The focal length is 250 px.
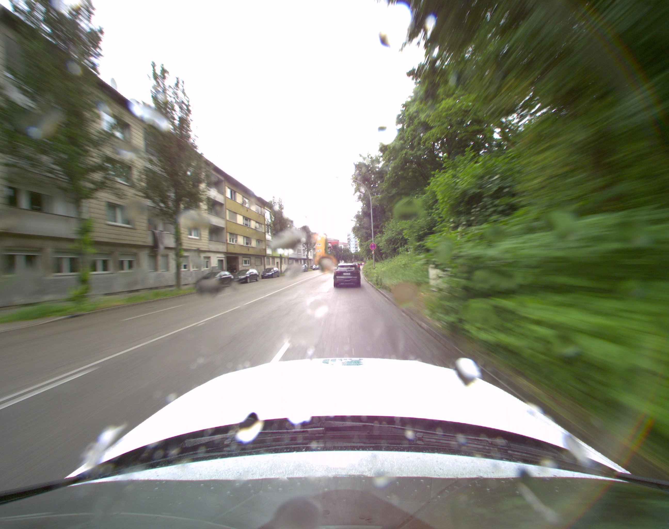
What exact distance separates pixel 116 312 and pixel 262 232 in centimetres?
3493

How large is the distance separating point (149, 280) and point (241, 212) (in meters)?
18.4

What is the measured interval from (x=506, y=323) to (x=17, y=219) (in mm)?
18952

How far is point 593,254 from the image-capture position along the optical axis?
2.76 m

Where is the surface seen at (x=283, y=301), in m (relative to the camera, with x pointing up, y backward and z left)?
(-1.65, -10.80, 2.39)

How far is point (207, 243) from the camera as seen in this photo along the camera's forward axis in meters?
26.9

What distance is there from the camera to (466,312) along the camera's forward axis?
4019mm

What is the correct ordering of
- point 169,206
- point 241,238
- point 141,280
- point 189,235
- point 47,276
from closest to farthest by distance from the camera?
point 47,276 → point 169,206 → point 141,280 → point 189,235 → point 241,238

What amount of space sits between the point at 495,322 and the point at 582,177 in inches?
132

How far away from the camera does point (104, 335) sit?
239 inches

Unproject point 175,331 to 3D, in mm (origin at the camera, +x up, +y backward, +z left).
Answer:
(-1647, -6121, 3999)

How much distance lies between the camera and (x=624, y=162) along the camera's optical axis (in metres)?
3.68

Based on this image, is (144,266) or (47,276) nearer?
(47,276)

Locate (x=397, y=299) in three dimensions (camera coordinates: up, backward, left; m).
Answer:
(-1.39, -9.76, -2.27)

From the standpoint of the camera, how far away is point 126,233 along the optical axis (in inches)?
671

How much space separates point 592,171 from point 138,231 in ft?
76.2

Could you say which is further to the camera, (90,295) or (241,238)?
(241,238)

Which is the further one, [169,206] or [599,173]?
[169,206]

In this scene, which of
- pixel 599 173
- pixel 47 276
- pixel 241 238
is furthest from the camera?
pixel 241 238

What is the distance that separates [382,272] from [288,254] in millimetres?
47545

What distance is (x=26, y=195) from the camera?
12736mm

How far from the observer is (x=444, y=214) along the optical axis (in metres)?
13.1

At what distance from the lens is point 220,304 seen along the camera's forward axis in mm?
10558
